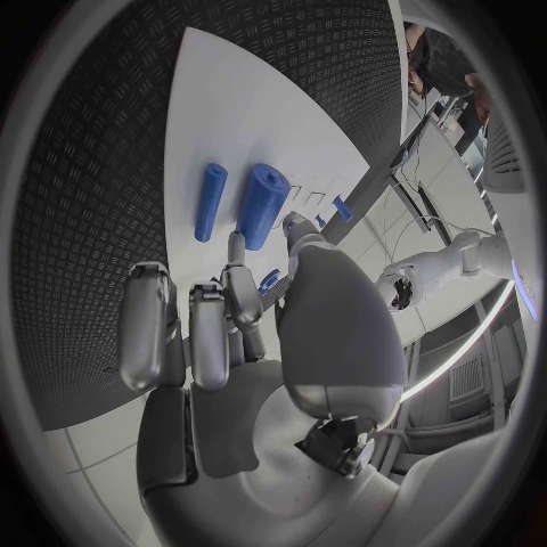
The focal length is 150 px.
Is the thick blue cylinder at <263, 205> nearer the camera than the spot at pixel <152, 181> is? (Y/N) -> N.
is the spot at pixel <321, 170> nearer to camera compared to the thin pin at <210, 202>
(Y/N) -> N.
What depth does the camera see the spot at pixel <345, 243> at in inches? -> Approx. 62.8 inches.
Is the distance from the camera to the spot at pixel <367, 161> smaller than the distance from the camera to the spot at pixel <172, 259>? (Y/N) -> N.
Camera-to-spot at pixel <231, 213> range in inches? -> Approx. 5.5 inches.
